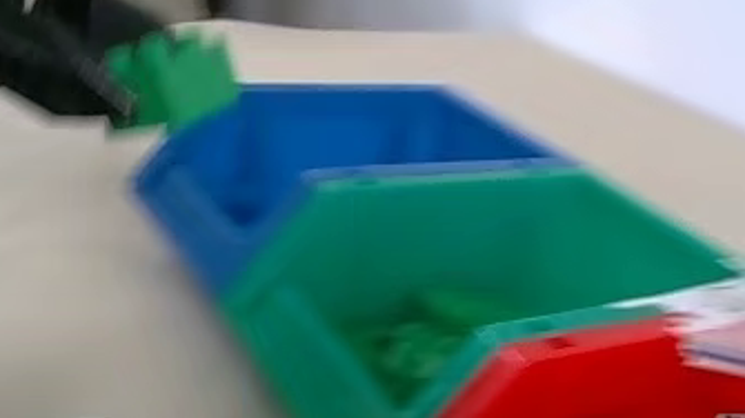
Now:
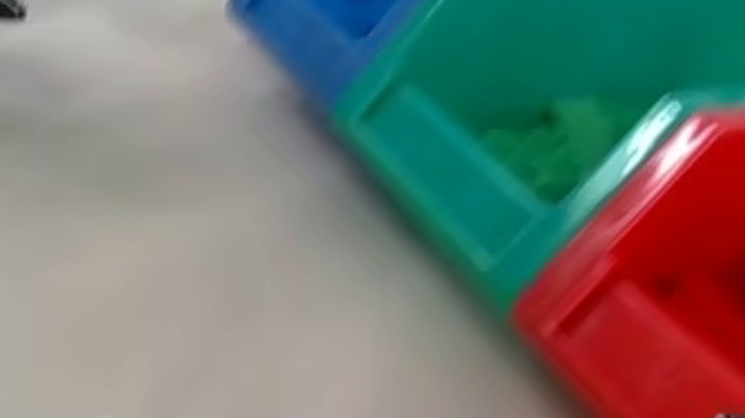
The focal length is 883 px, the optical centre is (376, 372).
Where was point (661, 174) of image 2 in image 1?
[478, 396]
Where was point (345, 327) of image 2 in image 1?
out of view
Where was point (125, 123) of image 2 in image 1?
[33, 298]
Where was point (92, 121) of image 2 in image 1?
[2, 296]
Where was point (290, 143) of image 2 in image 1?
[183, 317]
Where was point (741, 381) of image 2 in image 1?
out of view
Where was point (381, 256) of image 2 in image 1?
out of view
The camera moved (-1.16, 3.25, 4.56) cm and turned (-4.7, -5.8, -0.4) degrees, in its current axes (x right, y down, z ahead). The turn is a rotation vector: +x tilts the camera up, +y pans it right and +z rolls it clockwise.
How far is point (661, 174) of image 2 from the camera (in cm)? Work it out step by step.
Match in image 1: (478, 396)
Lens distortion: small
Without the rotation = (478, 396) rotated by (4.7, 5.8, 0.4) degrees = (570, 324)
Disparity in y = 324 − 174 = 150 px
Pixels from centre = 324 − 372 = -48 px
Depth = (focal length × move down − pixels from centre × move ahead) ÷ disparity = (883 × 3.25 − (-48) × 4.56) ÷ 150 = (2869.75 − (-218.88)) ÷ 150 = 3088.63 ÷ 150 = 20.6 cm
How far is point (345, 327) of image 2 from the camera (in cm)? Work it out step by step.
Match in image 1: out of view, so can't triangulate
Depth ≈ 25.0 cm
